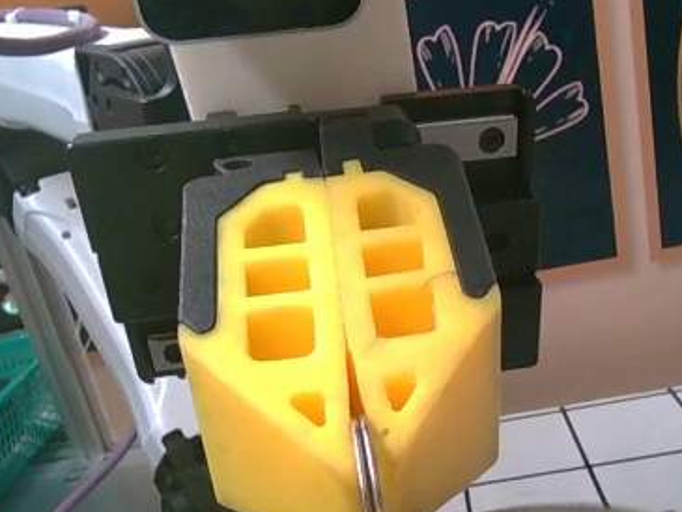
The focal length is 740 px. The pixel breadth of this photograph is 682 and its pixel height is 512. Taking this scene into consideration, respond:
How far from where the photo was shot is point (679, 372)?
0.724 meters

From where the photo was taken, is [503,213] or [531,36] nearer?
[503,213]

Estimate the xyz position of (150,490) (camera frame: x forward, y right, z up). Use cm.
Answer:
(69.9, -18.4, -22.6)

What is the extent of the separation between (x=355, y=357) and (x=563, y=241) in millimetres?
645

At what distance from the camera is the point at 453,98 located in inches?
6.70

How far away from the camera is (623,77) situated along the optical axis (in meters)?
0.676

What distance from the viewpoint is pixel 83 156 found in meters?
0.151

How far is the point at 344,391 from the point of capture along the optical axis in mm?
104

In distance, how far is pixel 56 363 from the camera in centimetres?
77.1

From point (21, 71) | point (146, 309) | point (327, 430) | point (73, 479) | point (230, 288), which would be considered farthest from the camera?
point (73, 479)

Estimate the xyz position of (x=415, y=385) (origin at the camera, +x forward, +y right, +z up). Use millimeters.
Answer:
(105, 11, -19)

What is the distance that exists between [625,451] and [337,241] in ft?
1.767

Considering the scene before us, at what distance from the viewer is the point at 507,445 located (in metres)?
0.630

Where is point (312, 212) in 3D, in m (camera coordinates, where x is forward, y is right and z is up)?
(0.132, -0.005, 0.008)

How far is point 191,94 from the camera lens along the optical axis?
168 mm

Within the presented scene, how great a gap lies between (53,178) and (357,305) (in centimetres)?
42.9

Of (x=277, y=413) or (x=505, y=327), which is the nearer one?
(x=277, y=413)

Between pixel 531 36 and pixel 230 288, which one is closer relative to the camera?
pixel 230 288

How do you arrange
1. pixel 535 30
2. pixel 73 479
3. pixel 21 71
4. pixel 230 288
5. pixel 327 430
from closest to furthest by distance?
pixel 327 430, pixel 230 288, pixel 21 71, pixel 535 30, pixel 73 479

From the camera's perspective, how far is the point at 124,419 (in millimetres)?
808

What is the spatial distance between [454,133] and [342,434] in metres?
0.092

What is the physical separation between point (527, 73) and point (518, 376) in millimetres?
296

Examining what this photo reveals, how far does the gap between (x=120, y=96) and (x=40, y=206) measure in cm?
22.2
